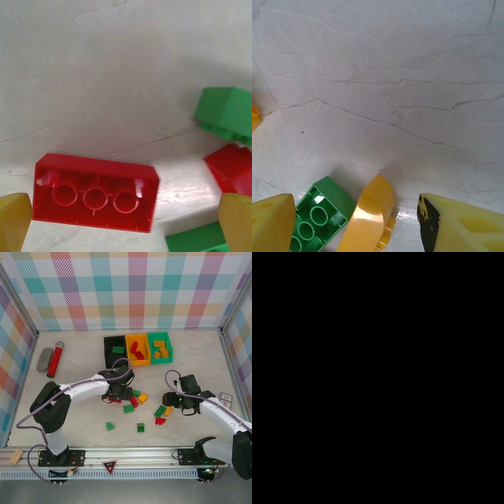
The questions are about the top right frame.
Does the extended centerline of the gripper come within 0.01 m of the yellow sloped brick at (x=371, y=212)?
A. No
B. Yes
=> A. No
Along the gripper's axis, how far is the upturned green brick at (x=315, y=220) ahead of the jaws?
A. 0.008 m
B. 0.014 m
C. 0.047 m
D. 0.026 m
=> D. 0.026 m
Looking at this wrist-camera photo, should the end effector go up or down to be pointed right at the upturned green brick at (x=315, y=220)?
A. down
B. up
=> A. down
What's the lateral misalignment of the upturned green brick at (x=315, y=220) relative to the jaws?
A. right: 0.026 m
B. left: 0.026 m
=> B. left: 0.026 m
